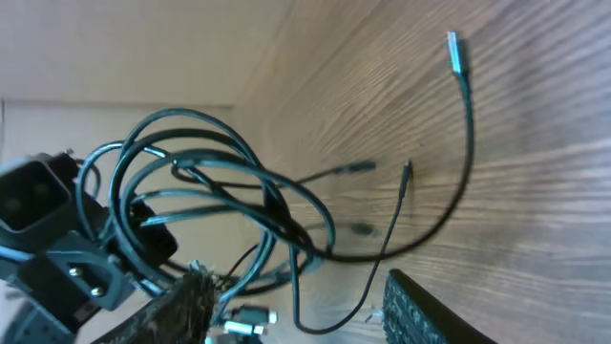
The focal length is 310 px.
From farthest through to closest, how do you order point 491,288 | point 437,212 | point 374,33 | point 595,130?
point 374,33 → point 437,212 → point 491,288 → point 595,130

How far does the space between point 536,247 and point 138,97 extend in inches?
40.31

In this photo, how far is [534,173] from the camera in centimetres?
23.0

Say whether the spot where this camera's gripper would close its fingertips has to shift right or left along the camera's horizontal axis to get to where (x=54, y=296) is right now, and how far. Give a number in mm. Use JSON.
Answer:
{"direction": "left", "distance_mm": 182}

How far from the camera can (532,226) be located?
23.5 centimetres

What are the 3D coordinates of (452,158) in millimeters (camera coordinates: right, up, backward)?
(143, 12, -294)

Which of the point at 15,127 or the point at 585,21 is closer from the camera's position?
the point at 585,21

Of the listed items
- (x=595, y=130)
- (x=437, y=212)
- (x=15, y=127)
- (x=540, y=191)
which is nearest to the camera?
(x=595, y=130)

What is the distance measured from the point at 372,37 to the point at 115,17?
49.8 cm

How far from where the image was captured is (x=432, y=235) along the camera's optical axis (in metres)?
0.32

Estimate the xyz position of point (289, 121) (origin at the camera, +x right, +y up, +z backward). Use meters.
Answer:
(-0.027, 0.101, -0.644)

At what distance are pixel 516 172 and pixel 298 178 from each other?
427 mm

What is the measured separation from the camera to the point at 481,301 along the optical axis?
278mm

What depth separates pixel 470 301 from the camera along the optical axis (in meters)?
0.29

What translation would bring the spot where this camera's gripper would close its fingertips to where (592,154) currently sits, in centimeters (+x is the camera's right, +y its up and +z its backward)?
(18.7, 4.5, -10.4)

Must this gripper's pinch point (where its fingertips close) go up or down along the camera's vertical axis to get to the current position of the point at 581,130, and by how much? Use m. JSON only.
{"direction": "up", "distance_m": 0.061}

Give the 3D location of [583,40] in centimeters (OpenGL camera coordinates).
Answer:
(18.1, 8.3, -19.8)

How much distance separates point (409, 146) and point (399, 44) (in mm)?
115

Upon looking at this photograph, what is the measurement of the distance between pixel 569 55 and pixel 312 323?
0.59 meters

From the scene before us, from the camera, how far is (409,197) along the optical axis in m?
0.35

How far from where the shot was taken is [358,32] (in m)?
0.41

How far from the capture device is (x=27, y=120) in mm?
880

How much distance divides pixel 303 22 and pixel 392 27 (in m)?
0.25

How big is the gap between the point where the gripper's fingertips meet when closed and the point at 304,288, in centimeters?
58.9

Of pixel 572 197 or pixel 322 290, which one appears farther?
pixel 322 290

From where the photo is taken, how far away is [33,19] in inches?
22.10
